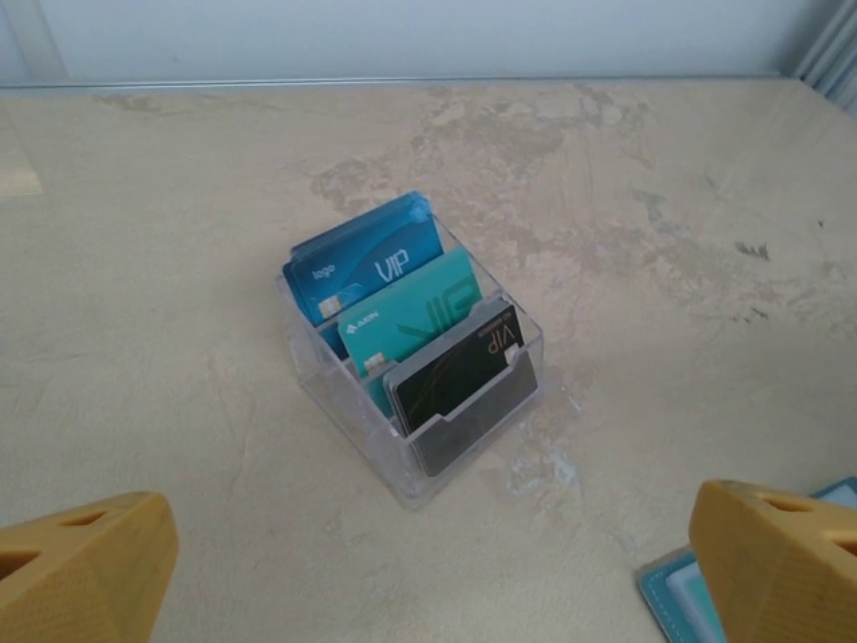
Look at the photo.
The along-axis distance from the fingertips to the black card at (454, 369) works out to 15.3 cm.
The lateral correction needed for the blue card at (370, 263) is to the left.
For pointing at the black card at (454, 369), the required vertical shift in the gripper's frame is down.
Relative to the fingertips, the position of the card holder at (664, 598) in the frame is lower.
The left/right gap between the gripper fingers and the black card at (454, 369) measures 1.4 cm to the right.
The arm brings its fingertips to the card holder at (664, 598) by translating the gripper 11.2 cm to the right, 15.2 cm down and 9.1 cm forward.
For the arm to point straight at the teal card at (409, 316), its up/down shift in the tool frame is 4.5 cm down.
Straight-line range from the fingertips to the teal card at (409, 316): 17.8 cm.
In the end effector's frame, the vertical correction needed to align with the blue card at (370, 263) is 2.2 cm down.
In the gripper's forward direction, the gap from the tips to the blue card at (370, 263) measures 18.8 cm.
